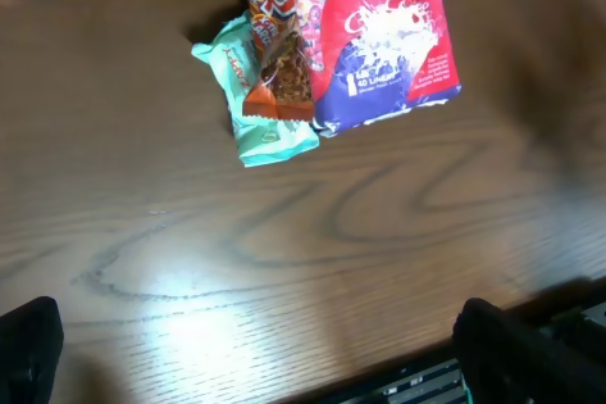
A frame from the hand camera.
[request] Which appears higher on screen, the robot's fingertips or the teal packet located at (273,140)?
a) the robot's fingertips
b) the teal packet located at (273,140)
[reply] b
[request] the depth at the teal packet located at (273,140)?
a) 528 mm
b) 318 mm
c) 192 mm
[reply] b
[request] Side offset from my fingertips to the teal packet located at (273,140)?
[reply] right by 15 mm
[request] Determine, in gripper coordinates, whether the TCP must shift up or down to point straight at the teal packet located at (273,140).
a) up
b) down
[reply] b
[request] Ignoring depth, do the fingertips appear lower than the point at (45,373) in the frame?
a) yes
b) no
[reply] b
